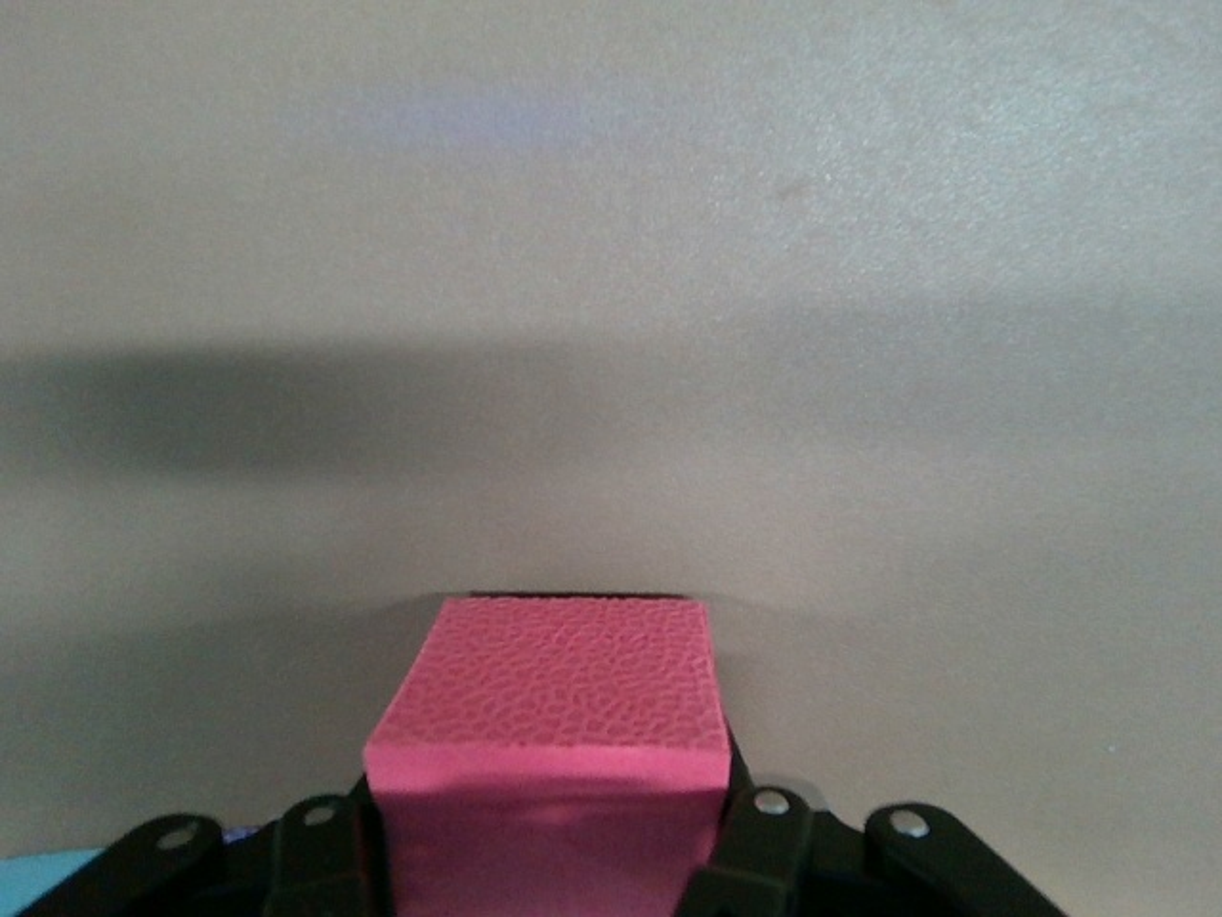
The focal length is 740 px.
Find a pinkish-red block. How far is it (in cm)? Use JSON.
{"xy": [548, 746], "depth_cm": 10.9}
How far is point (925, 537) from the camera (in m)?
0.172
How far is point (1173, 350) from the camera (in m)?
0.161
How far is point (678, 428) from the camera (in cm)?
16.7
